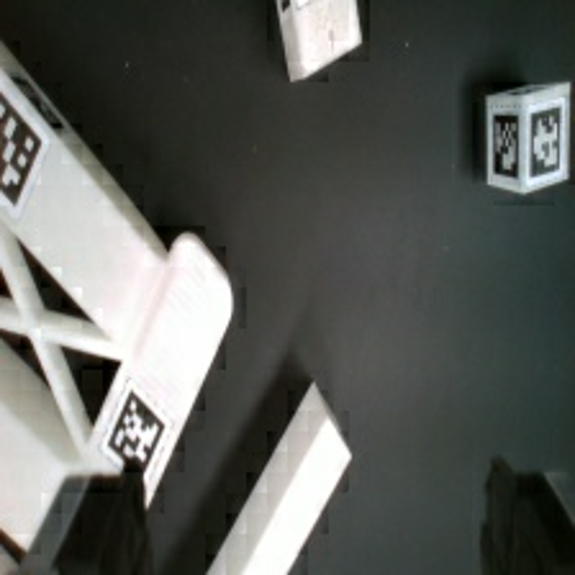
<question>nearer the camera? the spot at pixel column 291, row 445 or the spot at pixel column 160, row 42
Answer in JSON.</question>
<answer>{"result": "spot at pixel column 160, row 42"}</answer>
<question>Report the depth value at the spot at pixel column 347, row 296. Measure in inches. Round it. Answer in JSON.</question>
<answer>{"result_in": 10}</answer>
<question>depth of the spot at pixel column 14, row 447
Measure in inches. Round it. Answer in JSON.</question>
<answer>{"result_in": 8}</answer>
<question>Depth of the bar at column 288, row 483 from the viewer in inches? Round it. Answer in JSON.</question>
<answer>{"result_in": 9}</answer>
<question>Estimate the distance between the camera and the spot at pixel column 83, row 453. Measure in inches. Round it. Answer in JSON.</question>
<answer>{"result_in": 8}</answer>
